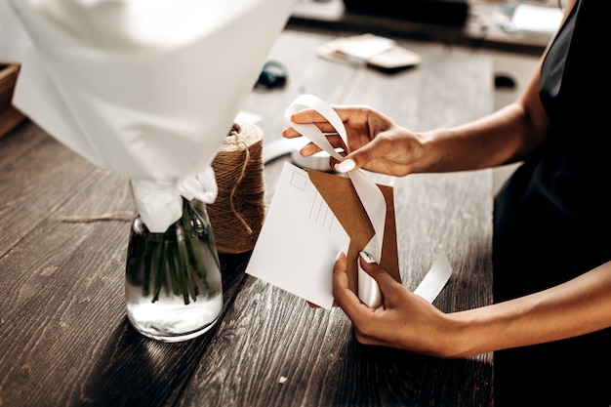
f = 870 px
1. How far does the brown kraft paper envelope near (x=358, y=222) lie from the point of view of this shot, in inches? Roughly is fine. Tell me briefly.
44in or so.
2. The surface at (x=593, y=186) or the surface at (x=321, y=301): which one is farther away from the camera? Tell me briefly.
The surface at (x=593, y=186).
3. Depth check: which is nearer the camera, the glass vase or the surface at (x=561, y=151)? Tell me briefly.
The glass vase sits closer.
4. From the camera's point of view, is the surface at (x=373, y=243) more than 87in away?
Nope
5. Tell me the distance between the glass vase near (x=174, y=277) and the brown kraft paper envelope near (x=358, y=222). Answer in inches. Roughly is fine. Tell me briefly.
Roughly 10in in a straight line.
